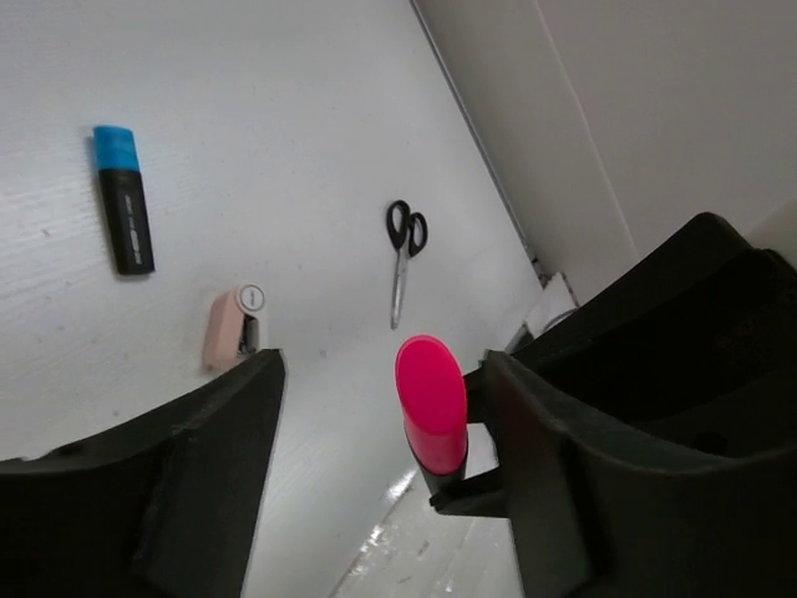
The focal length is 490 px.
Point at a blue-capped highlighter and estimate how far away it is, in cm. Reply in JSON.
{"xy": [115, 146], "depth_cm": 33.3}
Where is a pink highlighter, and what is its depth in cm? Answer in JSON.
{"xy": [430, 385], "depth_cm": 11.5}
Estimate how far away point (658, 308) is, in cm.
15.7
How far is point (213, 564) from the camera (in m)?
0.095
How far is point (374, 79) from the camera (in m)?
0.609
